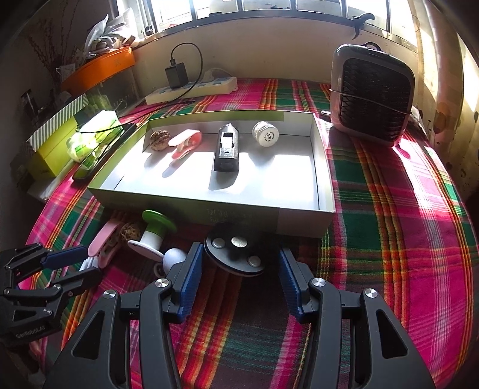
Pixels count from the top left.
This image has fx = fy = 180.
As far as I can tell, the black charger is 37.2cm from the camera.
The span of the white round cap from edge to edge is 3.2cm.
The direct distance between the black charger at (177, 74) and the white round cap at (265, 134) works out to 35.5cm.
